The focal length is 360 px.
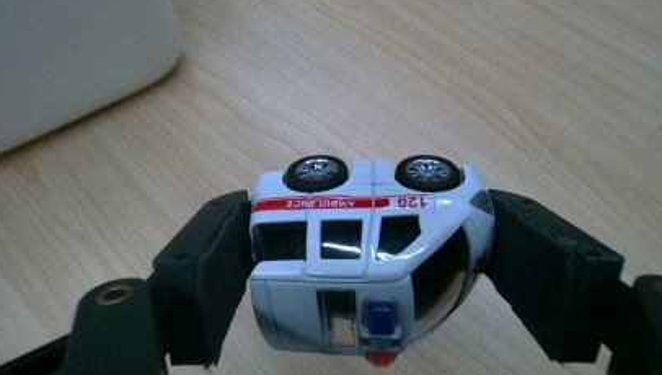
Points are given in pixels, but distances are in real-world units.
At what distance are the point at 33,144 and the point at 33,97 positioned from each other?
44 millimetres

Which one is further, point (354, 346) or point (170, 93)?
point (170, 93)

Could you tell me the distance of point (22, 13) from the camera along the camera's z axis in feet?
0.487

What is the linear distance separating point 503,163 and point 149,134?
0.707 feet

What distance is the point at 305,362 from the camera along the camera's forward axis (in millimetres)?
170

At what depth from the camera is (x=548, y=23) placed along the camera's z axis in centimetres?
26.2

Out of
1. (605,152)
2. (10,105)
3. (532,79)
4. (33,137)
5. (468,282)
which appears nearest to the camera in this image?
(468,282)

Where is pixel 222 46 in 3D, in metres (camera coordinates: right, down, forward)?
(-0.074, -0.097, 0.244)

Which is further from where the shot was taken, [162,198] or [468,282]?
[162,198]

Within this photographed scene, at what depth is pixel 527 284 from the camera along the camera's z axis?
0.257ft

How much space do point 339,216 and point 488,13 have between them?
0.255 meters

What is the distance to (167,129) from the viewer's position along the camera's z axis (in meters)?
0.216

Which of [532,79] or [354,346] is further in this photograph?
[532,79]

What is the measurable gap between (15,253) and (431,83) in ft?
0.848

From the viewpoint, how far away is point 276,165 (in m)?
0.210

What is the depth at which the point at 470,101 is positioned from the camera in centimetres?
23.2

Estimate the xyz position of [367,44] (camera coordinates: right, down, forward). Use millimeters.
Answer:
(26, -100, 248)

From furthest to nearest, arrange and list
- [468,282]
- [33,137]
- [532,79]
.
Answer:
1. [532,79]
2. [33,137]
3. [468,282]

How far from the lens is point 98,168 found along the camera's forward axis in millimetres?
205

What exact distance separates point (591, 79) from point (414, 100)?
128 millimetres

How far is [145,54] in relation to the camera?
199mm

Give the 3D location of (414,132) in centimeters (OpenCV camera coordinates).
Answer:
(5.3, -3.4, 22.1)

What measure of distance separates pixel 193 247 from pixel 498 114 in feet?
0.711
